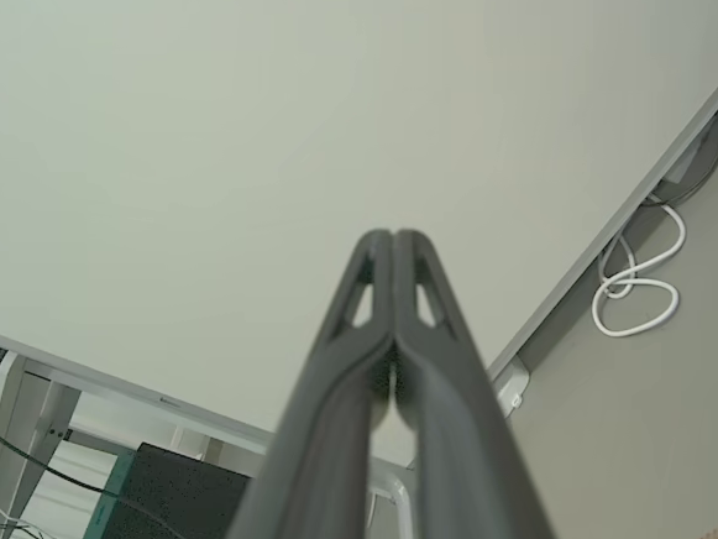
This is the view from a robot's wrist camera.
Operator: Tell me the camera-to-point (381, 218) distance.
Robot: 31.3 in.
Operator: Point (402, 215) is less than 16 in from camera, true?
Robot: No.
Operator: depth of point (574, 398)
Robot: 33.6 in.
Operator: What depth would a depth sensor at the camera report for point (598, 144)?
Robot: 28.8 in.
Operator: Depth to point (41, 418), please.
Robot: 50.9 in.
